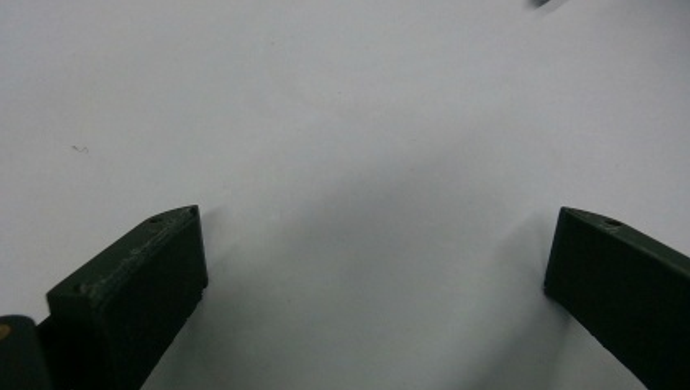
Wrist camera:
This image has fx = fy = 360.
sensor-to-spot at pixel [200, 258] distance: 9.2 cm
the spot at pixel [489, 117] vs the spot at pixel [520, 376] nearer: the spot at pixel [520, 376]
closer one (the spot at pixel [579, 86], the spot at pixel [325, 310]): the spot at pixel [325, 310]
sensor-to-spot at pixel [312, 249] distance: 10.4 cm
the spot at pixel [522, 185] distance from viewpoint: 11.2 cm
